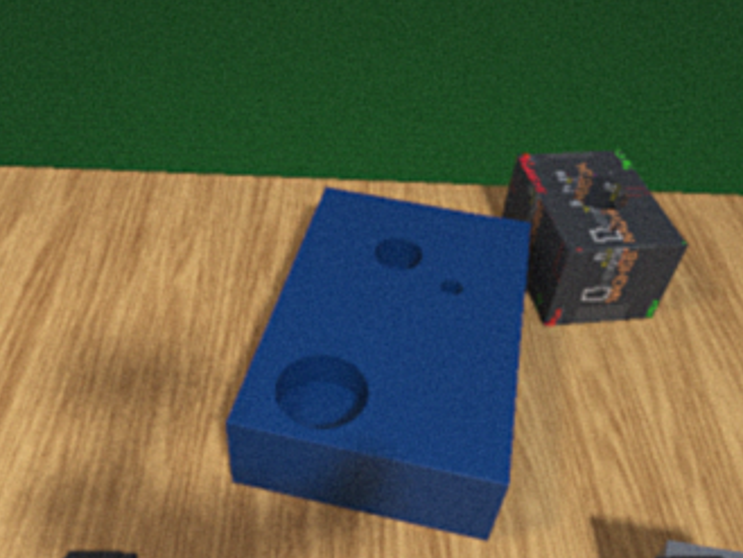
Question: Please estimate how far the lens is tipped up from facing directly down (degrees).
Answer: 47 degrees

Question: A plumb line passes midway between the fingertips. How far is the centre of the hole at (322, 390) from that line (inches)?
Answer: 6.7 inches

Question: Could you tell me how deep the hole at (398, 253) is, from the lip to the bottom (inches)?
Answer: 0.9 inches

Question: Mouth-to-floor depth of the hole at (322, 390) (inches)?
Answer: 0.8 inches

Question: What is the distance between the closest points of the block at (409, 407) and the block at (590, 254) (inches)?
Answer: 0.3 inches

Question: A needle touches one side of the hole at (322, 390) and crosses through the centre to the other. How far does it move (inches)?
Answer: 1.8 inches

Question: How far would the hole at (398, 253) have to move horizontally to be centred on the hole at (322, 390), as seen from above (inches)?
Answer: 4.4 inches

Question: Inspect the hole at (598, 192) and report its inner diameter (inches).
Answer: 1.5 inches

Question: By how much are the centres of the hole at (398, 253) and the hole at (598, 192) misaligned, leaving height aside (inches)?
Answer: 5.5 inches

